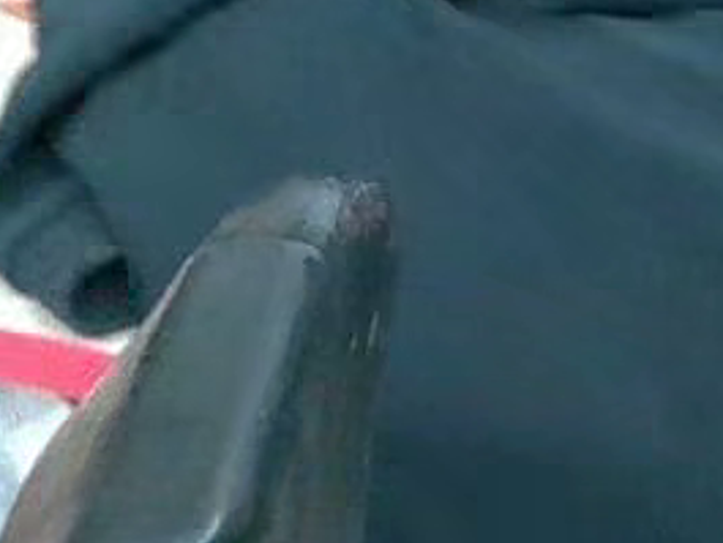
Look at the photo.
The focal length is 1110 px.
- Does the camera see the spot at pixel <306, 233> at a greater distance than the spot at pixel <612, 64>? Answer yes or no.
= no
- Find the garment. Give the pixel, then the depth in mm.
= <506, 113>, 243 millimeters
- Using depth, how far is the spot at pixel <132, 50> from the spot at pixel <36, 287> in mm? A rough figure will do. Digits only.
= 61
